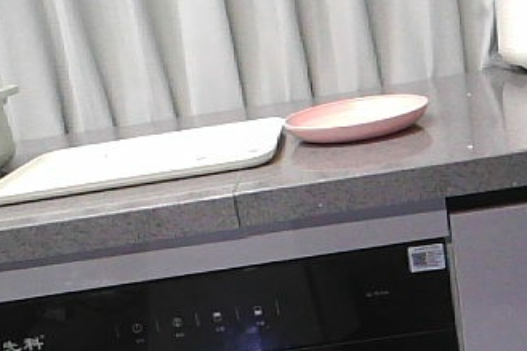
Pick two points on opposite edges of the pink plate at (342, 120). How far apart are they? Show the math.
True size ≈ 17.9 cm
Edge pixels: (287, 129), (424, 109)
Size in pixels = sqrt((424 - 287)^2 + (129 - 109)^2) = 138 px
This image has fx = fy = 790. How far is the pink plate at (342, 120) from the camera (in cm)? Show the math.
Depth = focal length * true size / size in pixels = 790 * 17.9 / 138 = 102.5 cm
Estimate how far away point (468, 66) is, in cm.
146.6
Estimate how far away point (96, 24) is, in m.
1.466
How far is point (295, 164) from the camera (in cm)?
95.3
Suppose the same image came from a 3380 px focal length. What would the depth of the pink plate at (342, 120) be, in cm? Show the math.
Depth = focal length * true size / size in pixels = 3380 * 17.9 / 138 = 438.4 cm
